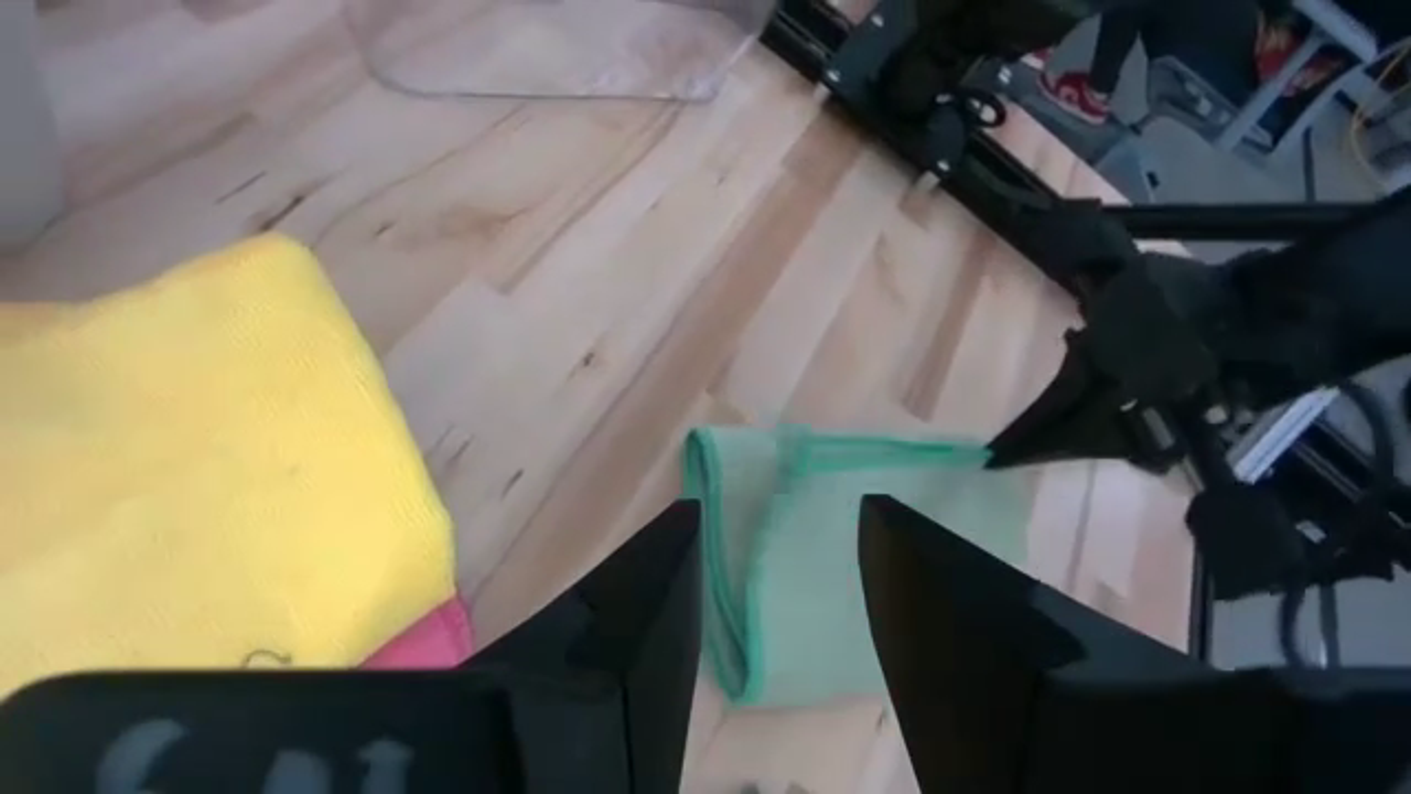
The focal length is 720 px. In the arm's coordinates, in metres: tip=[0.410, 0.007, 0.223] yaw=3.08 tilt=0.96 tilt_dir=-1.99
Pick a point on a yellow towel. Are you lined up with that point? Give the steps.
Yellow towel: at (228, 526)
Where the gripper would land if it went straight down: (492, 704)
Offset right in the image ≈ -0.091 m
Offset up in the image ≈ 0.025 m
Image right, in the arm's axes = (cos(yaw), sin(yaw)) = (cos(3.08), sin(3.08)) = (-0.998, 0.062)
Image up, in the arm's axes = (-sin(yaw), cos(yaw)) = (-0.062, -0.998)
Move = offset right × image right + offset up × image up = -0.091 × (-0.998, 0.062) + 0.025 × (-0.062, -0.998) = (0.089, -0.031) m
Target = tip + move = (0.410, 0.007) + (0.089, -0.031) = (0.499, -0.024) m
Distance to move = √(0.089² + (-0.031)²) = 0.094 m
Lined up (within 0.02 m)? 0.094 ≥ 0.02, so no
